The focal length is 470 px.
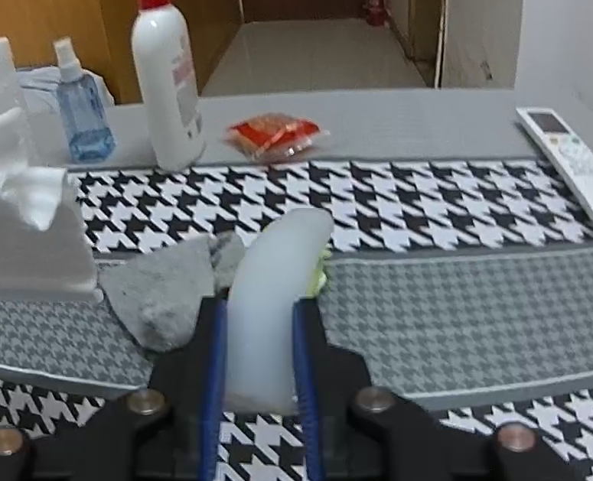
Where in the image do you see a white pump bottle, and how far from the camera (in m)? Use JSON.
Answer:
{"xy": [169, 82], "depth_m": 0.358}

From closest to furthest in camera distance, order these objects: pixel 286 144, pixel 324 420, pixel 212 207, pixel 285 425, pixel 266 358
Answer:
pixel 324 420 < pixel 266 358 < pixel 285 425 < pixel 212 207 < pixel 286 144

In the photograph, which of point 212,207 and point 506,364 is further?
point 212,207

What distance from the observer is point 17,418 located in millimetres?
218

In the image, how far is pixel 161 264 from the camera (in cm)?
29.3

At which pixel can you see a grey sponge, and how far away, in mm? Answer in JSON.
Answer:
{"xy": [173, 289], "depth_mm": 269}

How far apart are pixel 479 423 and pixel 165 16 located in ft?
1.176

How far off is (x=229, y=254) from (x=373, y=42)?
3090 mm

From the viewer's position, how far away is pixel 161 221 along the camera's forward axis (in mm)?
357

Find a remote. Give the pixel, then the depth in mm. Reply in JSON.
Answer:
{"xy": [575, 163], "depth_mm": 352}

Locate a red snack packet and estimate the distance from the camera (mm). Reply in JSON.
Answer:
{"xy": [276, 135], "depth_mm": 401}

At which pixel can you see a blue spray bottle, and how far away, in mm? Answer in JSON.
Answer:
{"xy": [81, 113], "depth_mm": 408}

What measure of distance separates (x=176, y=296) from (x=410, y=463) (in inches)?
8.48

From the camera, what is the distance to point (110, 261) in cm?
32.1

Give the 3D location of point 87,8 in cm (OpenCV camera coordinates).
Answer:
(-64.4, -71.4, 122.1)

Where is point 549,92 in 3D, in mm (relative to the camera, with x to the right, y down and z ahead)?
(326, -177, 513)

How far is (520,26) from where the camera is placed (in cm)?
111.7

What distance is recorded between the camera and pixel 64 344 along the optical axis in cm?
26.2

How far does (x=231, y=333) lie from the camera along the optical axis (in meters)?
0.116

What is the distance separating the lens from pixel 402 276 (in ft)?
0.976

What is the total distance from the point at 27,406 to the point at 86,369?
43 millimetres

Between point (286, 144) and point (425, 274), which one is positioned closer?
point (425, 274)
